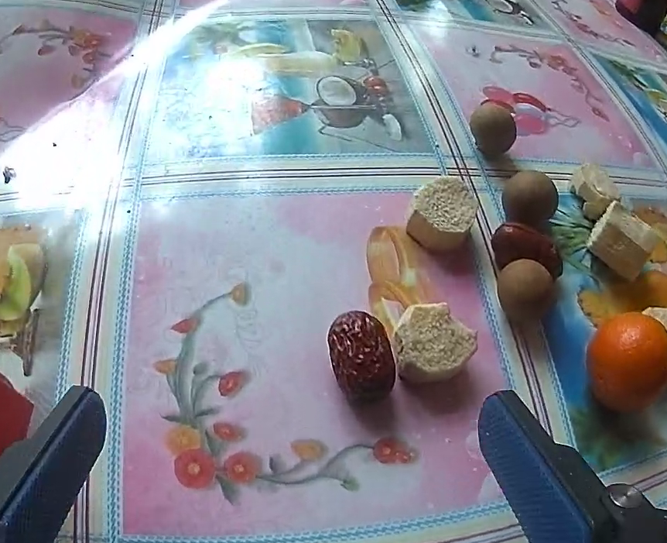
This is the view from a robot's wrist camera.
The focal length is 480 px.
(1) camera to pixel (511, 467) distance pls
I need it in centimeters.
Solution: 9.7 centimeters.
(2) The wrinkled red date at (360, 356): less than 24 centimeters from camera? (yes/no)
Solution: Yes.
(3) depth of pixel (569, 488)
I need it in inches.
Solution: 3.0 inches.
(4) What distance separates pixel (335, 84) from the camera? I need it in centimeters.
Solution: 22.9 centimeters.
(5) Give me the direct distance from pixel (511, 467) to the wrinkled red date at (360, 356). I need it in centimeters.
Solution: 5.5 centimeters.
